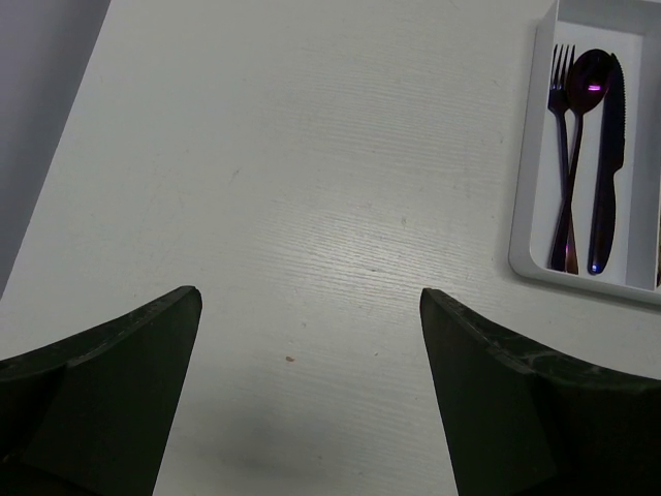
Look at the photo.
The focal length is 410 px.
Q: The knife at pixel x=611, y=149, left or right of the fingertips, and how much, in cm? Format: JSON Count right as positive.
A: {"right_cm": 26.6}
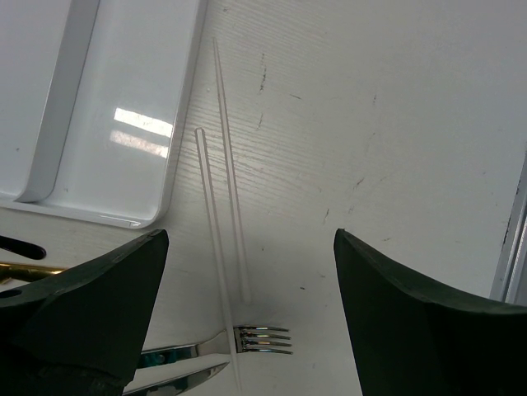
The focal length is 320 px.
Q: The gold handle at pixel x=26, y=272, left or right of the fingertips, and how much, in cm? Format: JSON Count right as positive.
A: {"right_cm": -18.6}
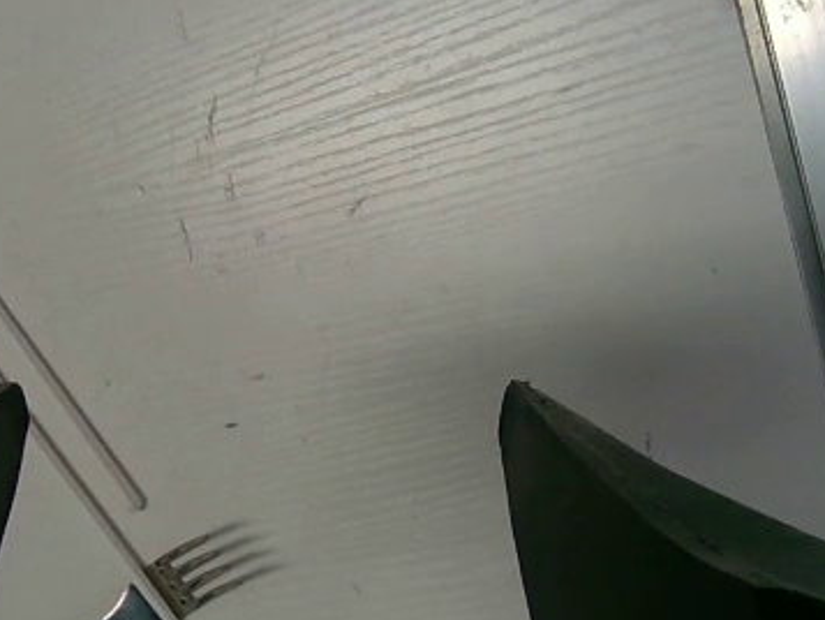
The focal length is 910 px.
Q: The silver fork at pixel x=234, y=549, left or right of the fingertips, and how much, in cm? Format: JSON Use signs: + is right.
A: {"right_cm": -1.8}
